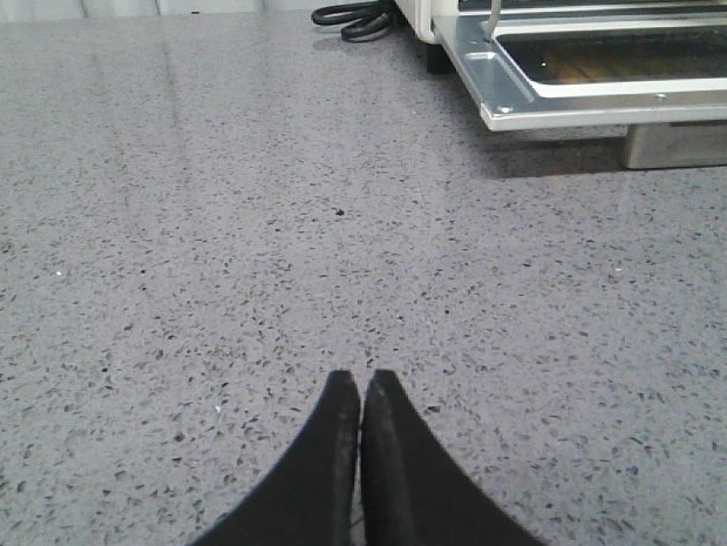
1. is the point at (x=379, y=291) nearer to camera compared to the point at (x=41, y=427)
Answer in JSON.
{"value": false}
2. is the point at (x=396, y=200) nearer to camera compared to the point at (x=599, y=423)
Answer in JSON.
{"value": false}
3. is the point at (x=267, y=241) nearer to camera compared to the point at (x=135, y=395)
Answer in JSON.
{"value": false}
4. Say how far the point at (x=379, y=291) is from the point at (x=396, y=200). Measure in centimeters. Answer in JSON.
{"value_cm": 6.8}
5. What's the straight distance from the point at (x=135, y=395) over to the point at (x=599, y=423)? Measure in centimeters. Answer in JSON.
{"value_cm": 13.7}
